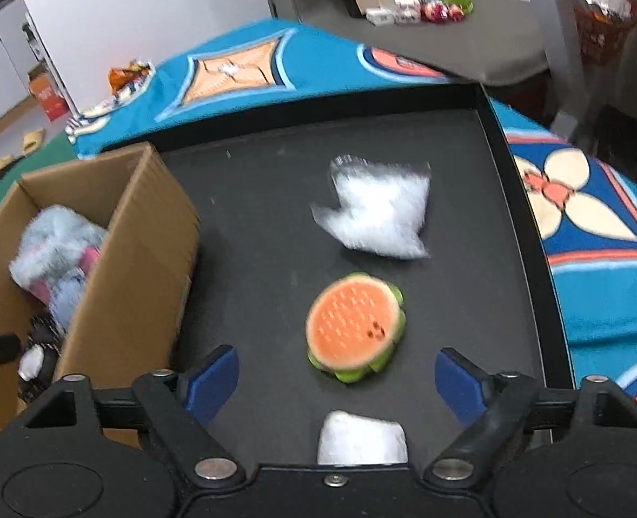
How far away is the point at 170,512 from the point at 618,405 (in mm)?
92

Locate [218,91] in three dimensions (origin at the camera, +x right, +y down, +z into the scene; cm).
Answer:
(-13.6, -22.4, 49.9)

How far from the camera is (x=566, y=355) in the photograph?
18.3 centimetres

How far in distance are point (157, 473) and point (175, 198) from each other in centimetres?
23.9

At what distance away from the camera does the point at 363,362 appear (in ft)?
0.703

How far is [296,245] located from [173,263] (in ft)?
0.309

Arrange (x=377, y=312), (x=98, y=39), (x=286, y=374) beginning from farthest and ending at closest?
1. (x=98, y=39)
2. (x=286, y=374)
3. (x=377, y=312)

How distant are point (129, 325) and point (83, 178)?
14.2 cm

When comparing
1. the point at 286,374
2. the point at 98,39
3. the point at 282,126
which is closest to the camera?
the point at 286,374

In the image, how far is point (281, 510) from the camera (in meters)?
0.049

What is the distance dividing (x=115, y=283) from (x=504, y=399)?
195 millimetres

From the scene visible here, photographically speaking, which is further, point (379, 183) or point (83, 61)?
point (83, 61)

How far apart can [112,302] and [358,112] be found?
28.0 centimetres

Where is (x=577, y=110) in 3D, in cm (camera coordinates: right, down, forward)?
(44.6, -25.8, 56.2)

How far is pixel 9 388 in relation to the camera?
0.803 ft

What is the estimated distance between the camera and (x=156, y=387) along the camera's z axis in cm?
8.5

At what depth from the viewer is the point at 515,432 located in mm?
67

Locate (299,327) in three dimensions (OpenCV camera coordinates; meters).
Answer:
(-0.013, 0.045, 0.263)

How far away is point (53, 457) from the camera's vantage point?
0.052m

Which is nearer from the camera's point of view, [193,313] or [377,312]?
[377,312]

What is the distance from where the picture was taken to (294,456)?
213mm

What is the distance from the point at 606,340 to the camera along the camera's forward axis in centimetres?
20.8

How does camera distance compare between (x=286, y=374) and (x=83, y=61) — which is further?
(x=83, y=61)
